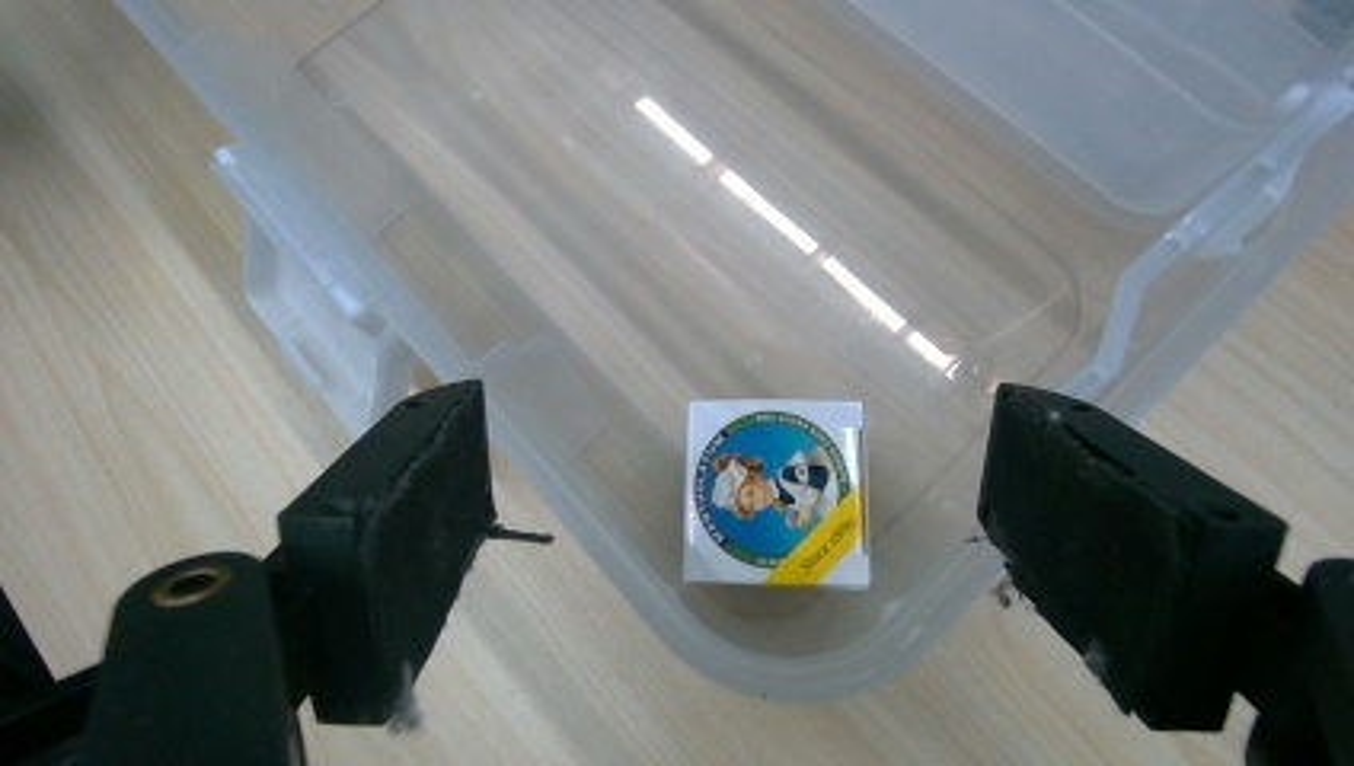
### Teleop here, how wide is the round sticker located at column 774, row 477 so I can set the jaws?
About 3.7 centimeters.

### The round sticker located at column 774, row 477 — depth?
About 17.1 centimeters.

